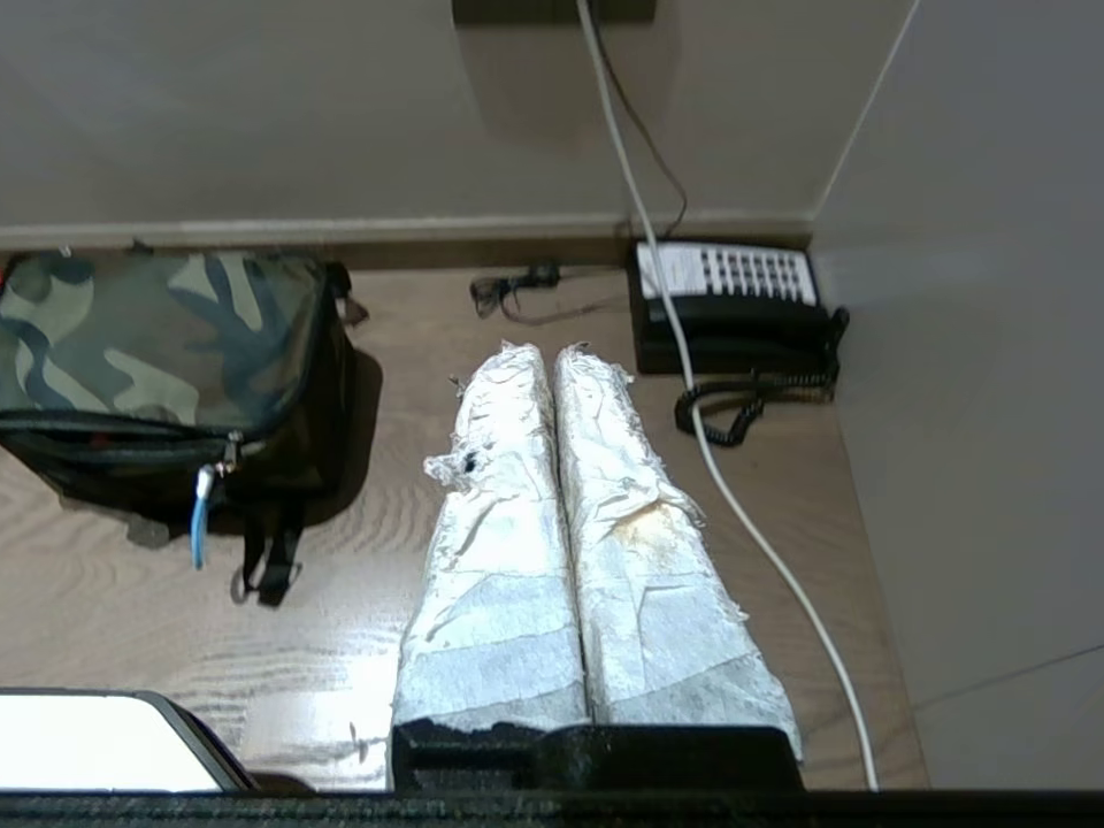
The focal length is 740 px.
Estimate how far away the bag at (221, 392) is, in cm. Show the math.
Physical size ≈ 36.3 cm
Edge pixels: (2, 281), (346, 456)
Size in the image = √((346 − 2)² + (456 − 281)²) = 386 px
Depth = focal length × physical size / size in the image = 740 × 36.3 / 386 = 69.6 cm
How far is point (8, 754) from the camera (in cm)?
43.1
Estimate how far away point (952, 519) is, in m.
0.597
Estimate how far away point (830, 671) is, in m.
0.683
